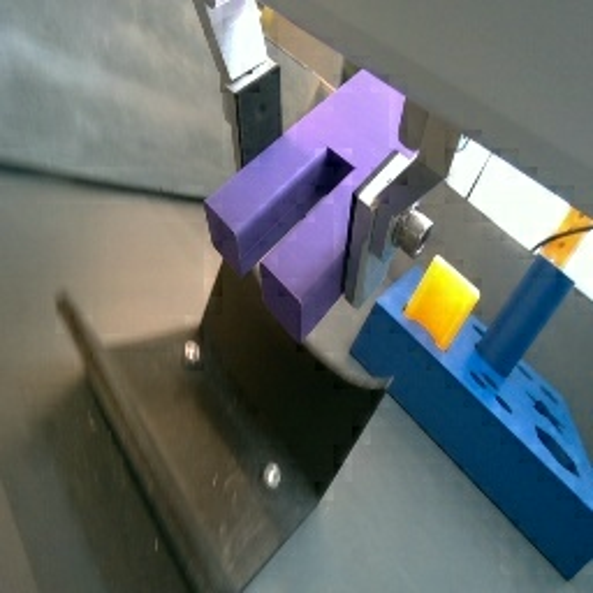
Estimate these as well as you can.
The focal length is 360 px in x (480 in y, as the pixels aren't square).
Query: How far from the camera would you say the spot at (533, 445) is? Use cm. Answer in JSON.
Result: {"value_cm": 30.6}
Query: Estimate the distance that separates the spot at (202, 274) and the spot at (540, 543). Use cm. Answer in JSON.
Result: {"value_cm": 33.4}
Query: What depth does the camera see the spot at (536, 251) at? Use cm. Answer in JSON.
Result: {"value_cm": 53.3}
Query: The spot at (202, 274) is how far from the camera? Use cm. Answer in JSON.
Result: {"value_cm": 31.6}
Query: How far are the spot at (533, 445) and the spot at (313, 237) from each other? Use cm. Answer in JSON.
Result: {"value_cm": 29.4}
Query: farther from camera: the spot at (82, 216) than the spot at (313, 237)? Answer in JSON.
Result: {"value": true}
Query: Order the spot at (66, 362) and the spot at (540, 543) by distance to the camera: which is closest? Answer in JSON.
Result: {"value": "spot at (66, 362)"}
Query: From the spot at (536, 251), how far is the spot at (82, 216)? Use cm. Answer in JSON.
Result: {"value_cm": 58.6}
